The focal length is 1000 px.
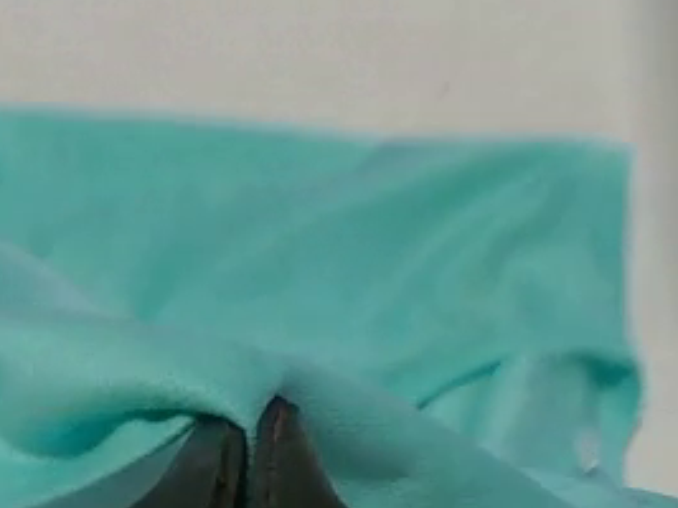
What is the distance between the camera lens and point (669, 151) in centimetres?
53.3

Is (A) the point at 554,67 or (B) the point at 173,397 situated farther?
(A) the point at 554,67

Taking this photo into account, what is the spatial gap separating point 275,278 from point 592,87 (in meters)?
0.21

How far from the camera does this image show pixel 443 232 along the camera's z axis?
0.49 metres

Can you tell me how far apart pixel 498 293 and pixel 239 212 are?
13.4cm

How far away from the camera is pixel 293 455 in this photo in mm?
119

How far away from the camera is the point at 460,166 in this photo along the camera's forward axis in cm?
51.3

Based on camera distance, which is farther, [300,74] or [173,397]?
[300,74]

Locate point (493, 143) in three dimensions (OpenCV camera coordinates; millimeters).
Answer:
(81, -57, 533)

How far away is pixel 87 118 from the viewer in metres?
0.54

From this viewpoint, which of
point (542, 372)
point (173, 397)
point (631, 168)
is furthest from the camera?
point (631, 168)

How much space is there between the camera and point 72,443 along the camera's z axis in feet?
0.46

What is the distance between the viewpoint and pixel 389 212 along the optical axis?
19.58 inches

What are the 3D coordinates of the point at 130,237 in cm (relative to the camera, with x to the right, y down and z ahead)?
(-10.3, -0.8, 49.2)

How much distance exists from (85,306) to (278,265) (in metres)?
0.09

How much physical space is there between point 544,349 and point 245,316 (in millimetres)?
138

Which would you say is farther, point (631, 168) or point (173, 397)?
point (631, 168)

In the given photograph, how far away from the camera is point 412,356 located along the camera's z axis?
0.45 m

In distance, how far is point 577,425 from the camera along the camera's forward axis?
0.44 metres

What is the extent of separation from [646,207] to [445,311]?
0.13 m

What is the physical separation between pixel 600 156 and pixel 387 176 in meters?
0.11

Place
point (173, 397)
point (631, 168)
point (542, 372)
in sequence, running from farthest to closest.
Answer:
point (631, 168) → point (542, 372) → point (173, 397)

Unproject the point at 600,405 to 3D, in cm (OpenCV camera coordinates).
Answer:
(11.8, 6.9, 45.3)
